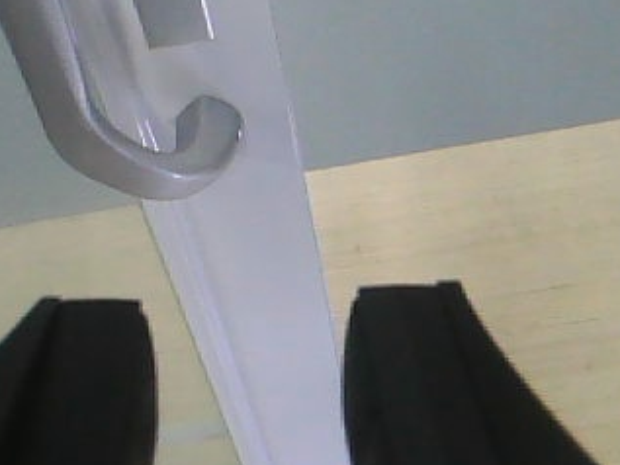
- Is pixel (237, 116) farther from the camera than pixel (619, 362), or is it the other way around?
- Pixel (619, 362).
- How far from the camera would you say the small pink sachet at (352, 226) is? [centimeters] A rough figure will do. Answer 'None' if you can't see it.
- None
- At which pixel can you see the handle, and how far away, in centimeters? Answer 'None' if you can't see it.
- (108, 139), 35 cm
